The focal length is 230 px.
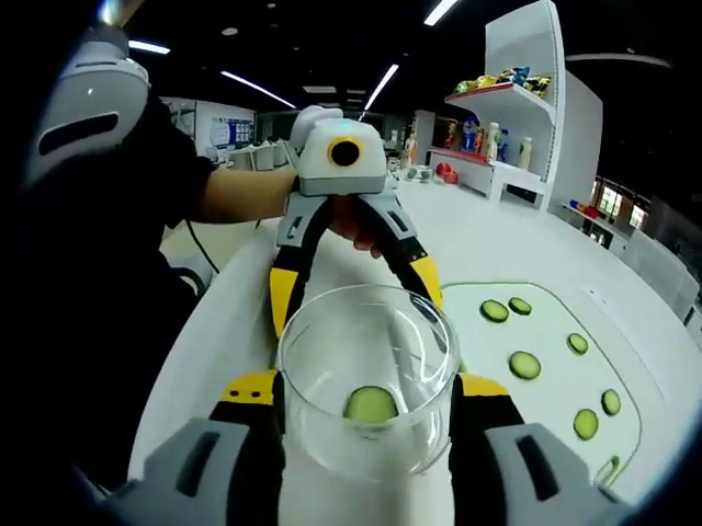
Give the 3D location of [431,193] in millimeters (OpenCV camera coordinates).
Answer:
(230, -241, 739)

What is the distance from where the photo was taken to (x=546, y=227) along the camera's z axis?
1.995ft

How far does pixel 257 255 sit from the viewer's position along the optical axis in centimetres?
29.3

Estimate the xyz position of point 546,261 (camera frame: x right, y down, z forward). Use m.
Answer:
(0.362, -0.006, 0.355)

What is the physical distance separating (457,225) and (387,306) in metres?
0.372

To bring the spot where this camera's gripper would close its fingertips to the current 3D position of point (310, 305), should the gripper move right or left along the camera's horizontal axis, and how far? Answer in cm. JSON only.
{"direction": "left", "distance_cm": 4.7}

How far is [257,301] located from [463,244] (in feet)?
1.093

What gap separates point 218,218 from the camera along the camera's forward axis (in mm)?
324

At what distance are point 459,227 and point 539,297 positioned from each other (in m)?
0.251

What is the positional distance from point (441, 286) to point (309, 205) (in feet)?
0.562

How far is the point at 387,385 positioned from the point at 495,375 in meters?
0.090

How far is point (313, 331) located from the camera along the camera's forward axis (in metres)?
0.148

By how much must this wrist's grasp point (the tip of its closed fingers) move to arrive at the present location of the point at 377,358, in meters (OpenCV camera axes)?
(-0.002, 0.008, 0.019)

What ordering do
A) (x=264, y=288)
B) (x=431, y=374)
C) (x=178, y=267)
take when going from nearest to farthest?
(x=431, y=374) → (x=264, y=288) → (x=178, y=267)

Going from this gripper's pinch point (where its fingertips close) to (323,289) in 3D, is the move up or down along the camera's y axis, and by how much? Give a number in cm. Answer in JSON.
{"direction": "up", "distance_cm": 2.8}

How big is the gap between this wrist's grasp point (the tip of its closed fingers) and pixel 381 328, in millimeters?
37

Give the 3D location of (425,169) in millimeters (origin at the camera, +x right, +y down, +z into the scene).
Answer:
(270, -422, 941)

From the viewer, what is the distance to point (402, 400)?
122 mm

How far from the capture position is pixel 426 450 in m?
0.095

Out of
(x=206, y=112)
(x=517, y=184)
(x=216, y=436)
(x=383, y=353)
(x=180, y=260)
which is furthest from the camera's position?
(x=206, y=112)

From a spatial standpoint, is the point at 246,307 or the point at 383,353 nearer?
the point at 383,353

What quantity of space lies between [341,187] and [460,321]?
164 millimetres

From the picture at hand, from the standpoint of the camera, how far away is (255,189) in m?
0.300

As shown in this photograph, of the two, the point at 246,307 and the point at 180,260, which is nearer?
the point at 246,307

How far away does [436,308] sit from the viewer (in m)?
0.147

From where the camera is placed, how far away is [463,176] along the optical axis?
3.202 feet

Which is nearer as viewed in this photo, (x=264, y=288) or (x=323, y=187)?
(x=323, y=187)
